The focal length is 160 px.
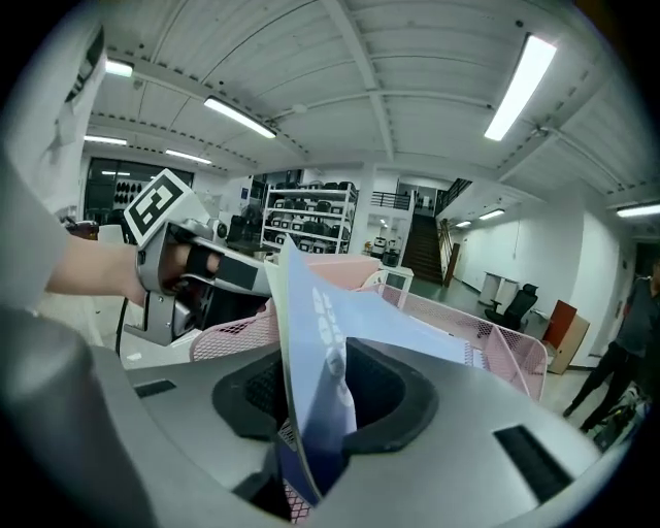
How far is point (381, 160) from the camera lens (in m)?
2.663

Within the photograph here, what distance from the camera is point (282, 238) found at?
3.617 metres

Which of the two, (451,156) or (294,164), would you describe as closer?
(451,156)

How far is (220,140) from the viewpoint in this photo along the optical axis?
2681 millimetres

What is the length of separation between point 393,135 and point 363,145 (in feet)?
2.326

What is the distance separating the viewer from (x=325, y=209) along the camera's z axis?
2987 millimetres

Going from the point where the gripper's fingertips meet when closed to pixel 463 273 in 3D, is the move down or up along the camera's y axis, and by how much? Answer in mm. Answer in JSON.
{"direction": "down", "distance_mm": 363}

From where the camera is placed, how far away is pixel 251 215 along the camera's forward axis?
5.969m

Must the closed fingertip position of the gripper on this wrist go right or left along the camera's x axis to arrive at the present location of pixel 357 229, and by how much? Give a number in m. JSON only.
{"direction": "right", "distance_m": 0.595}

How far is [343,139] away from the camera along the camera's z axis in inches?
98.51

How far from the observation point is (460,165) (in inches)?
79.00

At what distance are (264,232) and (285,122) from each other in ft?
8.426

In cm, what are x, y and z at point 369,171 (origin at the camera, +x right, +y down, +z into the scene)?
(83.6, -178.9, 280.3)

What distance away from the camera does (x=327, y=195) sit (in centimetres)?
296.6

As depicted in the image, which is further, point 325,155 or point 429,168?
point 325,155

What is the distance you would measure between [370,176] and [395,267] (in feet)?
6.020

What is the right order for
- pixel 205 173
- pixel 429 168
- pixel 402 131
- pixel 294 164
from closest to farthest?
pixel 402 131
pixel 429 168
pixel 294 164
pixel 205 173

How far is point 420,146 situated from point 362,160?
1.149 meters

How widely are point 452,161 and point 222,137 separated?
15.571ft

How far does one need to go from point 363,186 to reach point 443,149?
5.318ft

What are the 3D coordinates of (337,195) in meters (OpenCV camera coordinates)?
(0.189, -1.249, 2.814)

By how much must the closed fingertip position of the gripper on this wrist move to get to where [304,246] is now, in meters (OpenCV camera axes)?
(-0.486, -0.363, 3.203)

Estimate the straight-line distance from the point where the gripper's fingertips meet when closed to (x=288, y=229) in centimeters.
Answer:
357.6

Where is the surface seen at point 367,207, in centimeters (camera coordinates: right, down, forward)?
(78.0, -105.0, 290.9)

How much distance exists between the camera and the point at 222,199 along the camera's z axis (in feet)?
16.503

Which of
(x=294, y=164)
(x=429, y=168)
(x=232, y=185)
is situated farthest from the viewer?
(x=232, y=185)

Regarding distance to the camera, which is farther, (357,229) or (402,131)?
(357,229)
